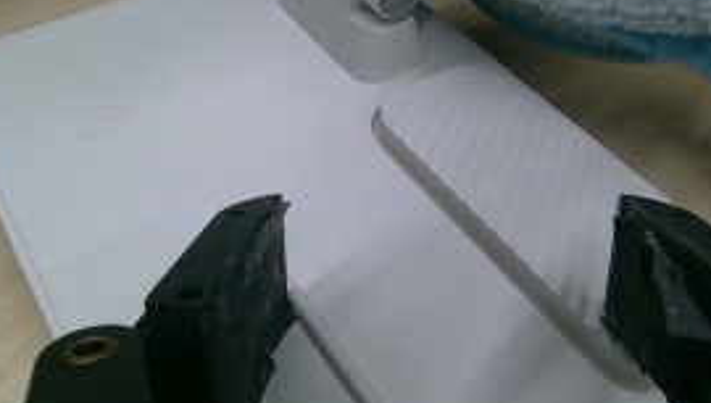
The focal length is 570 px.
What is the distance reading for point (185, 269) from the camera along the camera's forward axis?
2.86 inches

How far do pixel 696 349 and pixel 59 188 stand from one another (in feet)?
0.40

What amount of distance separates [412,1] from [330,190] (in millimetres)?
54

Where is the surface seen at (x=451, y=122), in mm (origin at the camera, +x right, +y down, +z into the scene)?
(23, -19, 135)

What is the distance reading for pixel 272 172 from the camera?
130mm

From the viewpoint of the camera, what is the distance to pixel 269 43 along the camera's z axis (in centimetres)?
15.9

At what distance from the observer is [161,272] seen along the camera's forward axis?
113 millimetres

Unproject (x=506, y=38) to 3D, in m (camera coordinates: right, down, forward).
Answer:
(0.051, -0.055, 0.191)

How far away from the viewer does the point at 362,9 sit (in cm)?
14.6

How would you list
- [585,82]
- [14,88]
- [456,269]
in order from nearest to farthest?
[456,269], [14,88], [585,82]

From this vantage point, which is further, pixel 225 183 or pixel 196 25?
pixel 196 25

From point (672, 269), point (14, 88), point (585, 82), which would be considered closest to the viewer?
point (672, 269)

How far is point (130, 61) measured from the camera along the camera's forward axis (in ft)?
0.50

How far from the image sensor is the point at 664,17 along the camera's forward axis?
11.2cm

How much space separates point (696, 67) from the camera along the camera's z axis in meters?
0.14

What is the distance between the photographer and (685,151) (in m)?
0.16

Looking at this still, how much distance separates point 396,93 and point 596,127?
6.6cm

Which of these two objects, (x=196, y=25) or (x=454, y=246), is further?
(x=196, y=25)

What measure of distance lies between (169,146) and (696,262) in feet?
0.36

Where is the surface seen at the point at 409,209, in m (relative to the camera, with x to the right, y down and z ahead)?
(0.012, 0.002, 0.124)

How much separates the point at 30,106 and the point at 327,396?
0.326 feet

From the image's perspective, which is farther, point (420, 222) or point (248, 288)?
point (420, 222)

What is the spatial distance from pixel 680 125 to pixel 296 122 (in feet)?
0.39
